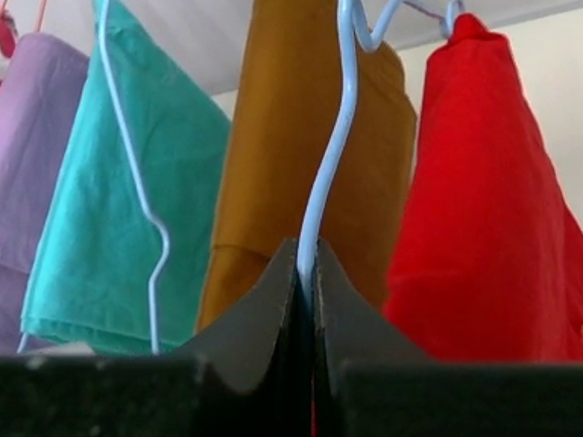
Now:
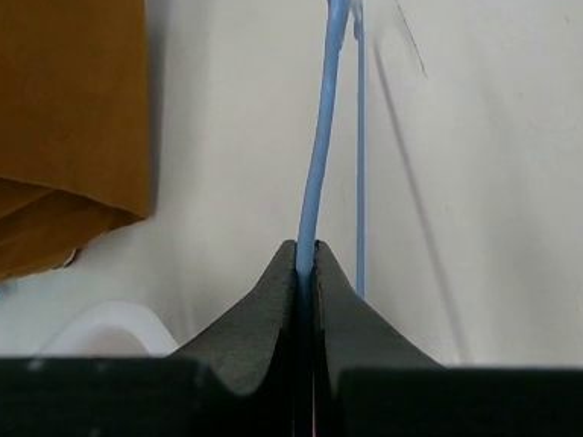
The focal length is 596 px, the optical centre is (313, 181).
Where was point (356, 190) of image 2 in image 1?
hidden
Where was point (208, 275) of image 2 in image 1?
hidden
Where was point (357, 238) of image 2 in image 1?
hidden
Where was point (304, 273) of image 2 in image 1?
on the gripper
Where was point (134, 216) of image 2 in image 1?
hidden
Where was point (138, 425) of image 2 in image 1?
on the gripper
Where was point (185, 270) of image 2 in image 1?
hidden
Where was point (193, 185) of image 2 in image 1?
hidden
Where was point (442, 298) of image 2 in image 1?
out of view
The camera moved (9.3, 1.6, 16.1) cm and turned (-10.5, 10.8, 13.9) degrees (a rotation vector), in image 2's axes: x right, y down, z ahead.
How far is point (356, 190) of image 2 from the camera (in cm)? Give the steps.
Match in image 1: hidden, so can't triangulate
Depth by eye ≈ 36.7 cm
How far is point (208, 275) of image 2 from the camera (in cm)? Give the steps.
Match in image 1: hidden, so can't triangulate
Depth by eye ≈ 38.9 cm
